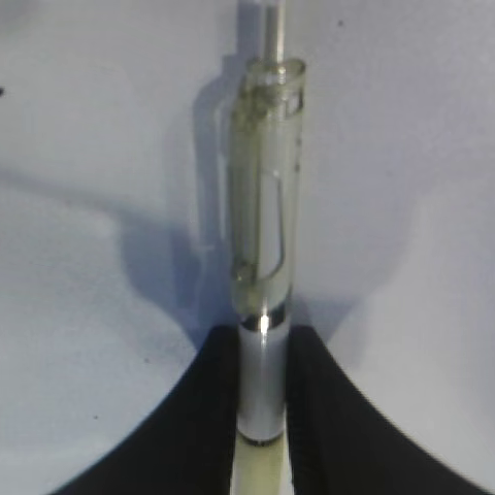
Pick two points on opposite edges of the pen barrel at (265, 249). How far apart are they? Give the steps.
True size ≈ 1.3 cm
Edges: (231, 247), (292, 251)
Size in pixels = √((292 - 231)² + (251 - 247)²) = 61 px
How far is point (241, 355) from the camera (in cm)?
11.3
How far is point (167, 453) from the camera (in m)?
0.07
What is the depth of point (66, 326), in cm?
11.1
